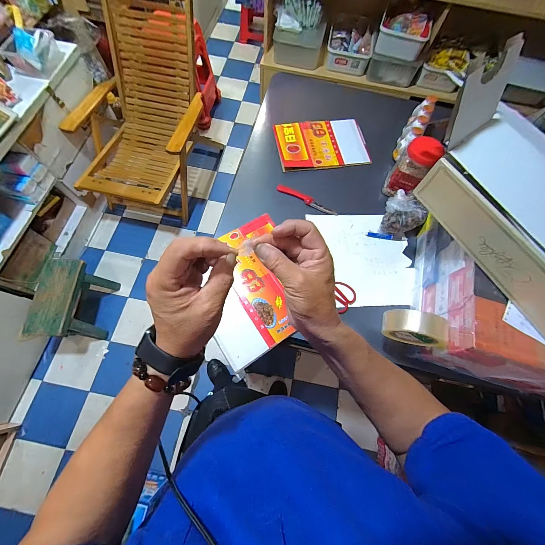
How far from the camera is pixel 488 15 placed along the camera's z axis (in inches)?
48.16

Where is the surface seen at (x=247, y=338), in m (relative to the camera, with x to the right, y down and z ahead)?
(-0.063, 0.164, 0.624)

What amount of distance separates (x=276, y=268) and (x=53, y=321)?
1.30m

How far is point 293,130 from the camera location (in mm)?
878

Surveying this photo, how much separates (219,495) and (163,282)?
0.731ft

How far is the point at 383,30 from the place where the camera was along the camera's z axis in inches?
47.05

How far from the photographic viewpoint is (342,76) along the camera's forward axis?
4.357ft

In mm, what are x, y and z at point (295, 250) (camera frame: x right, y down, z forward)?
(26, -25, 278)

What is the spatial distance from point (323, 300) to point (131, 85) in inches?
72.46

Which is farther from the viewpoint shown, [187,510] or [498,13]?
[498,13]

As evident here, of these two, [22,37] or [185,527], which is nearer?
[185,527]

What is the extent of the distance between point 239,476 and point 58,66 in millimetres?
1743

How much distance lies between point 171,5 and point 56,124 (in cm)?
78.7

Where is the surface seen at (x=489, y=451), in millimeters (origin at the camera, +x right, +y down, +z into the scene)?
(223, 184, 256)

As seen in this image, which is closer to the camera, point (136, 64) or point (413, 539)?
point (413, 539)

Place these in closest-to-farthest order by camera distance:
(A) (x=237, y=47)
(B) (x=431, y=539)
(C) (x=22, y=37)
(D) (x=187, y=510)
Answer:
(B) (x=431, y=539) < (D) (x=187, y=510) < (C) (x=22, y=37) < (A) (x=237, y=47)

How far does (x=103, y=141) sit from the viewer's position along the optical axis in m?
1.41

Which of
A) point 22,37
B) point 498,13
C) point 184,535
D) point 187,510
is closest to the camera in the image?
point 184,535

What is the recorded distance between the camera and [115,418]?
0.23m

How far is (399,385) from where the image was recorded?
29.8 cm

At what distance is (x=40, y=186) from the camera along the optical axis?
1.18 m

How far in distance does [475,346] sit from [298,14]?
63.24 inches

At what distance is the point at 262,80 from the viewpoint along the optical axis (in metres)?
1.42
